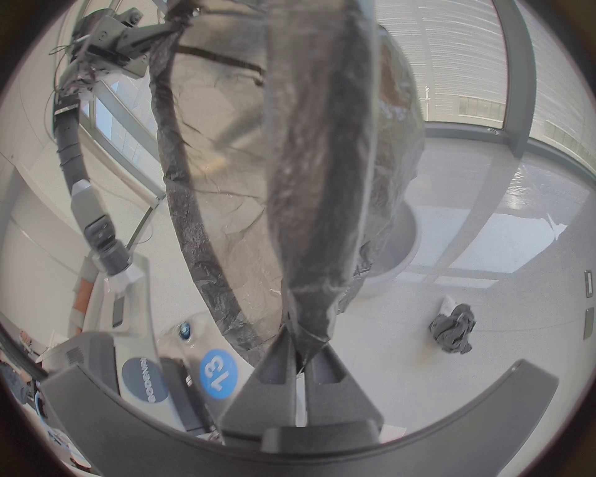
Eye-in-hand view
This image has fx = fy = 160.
Q: Distance of point (402, 300) from the lens? Use a full sentence.
A: The distance between the lens and point (402, 300) is 38.0 centimetres.
Q: Estimate the camera's range to point (159, 267). Use a full sentence.
A: From the lens, point (159, 267) is about 107.7 centimetres away.
Q: At what distance from the camera does point (374, 347) appear? Use a full sentence.
A: As far as I can tell, point (374, 347) is 34.9 centimetres from the camera.
Q: How far is point (354, 325) from where the picture was taken? Use a full sentence.
A: Measured from the camera, point (354, 325) is 40.1 centimetres away.
